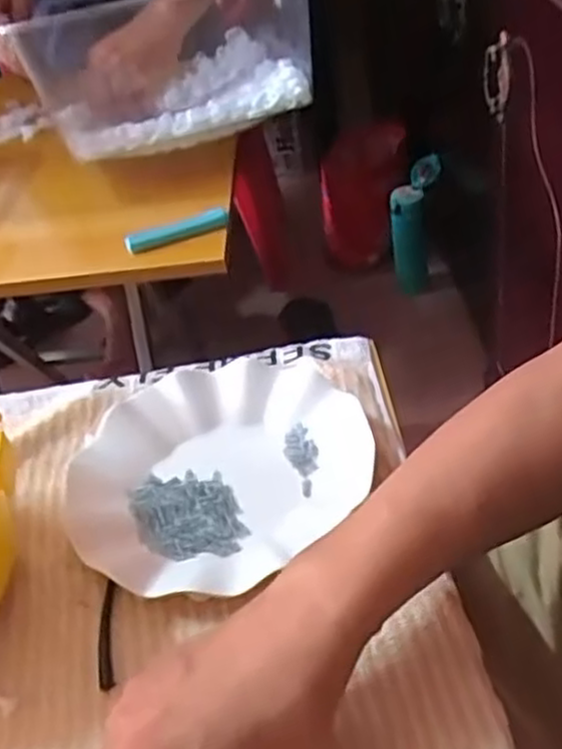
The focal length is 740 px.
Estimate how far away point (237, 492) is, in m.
0.451
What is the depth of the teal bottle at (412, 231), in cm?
147.2
